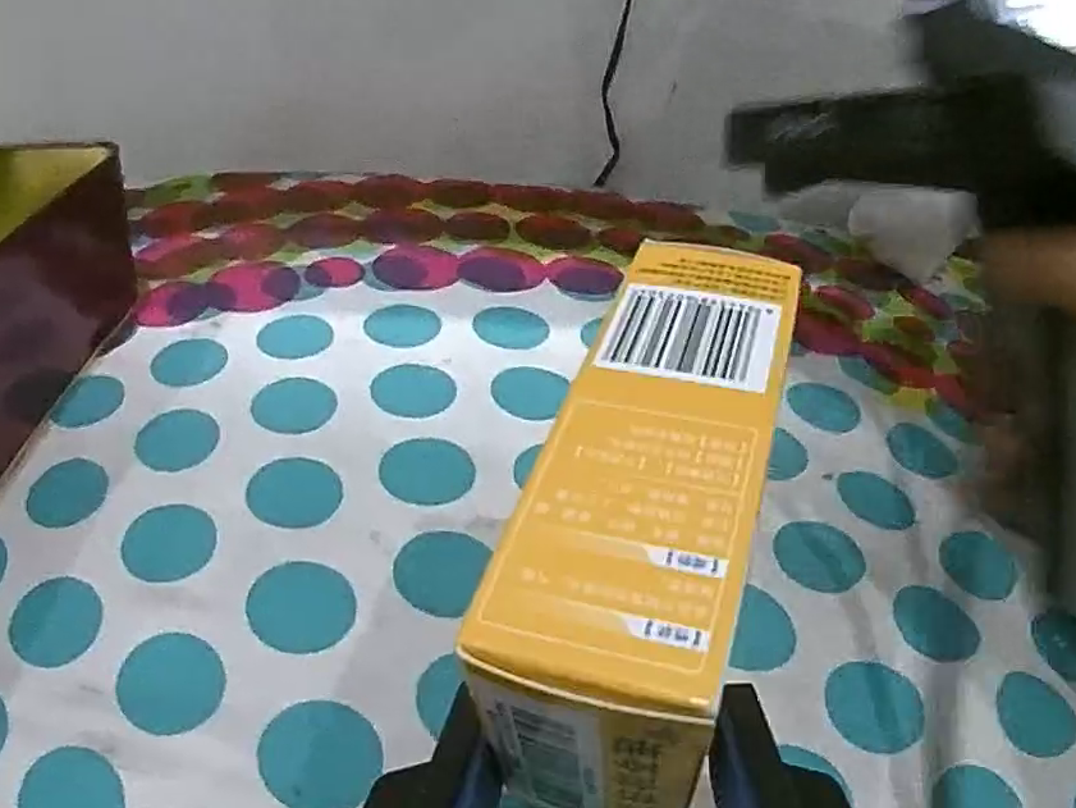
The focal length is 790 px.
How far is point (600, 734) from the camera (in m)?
0.09
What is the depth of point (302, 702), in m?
0.14
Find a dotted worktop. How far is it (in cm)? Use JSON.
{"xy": [207, 635], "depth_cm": 15.0}
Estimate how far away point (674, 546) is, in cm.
9.1
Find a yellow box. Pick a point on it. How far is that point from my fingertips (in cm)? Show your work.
Where the fingertips would meet: pixel (602, 697), depth ≈ 13.1 cm
Yellow box: pixel (641, 530), depth ≈ 9.2 cm
Forward = object depth - fingertip depth = 9.2 - 13.1 = -3.9 cm
Right of the fingertips ≈ 0.5 cm
Down from the fingertips ≈ -3.0 cm
Distance = √(forward² + right² + down²) = √((-3.9)² + 0.5² + (-3.0)²) = 4.9 cm
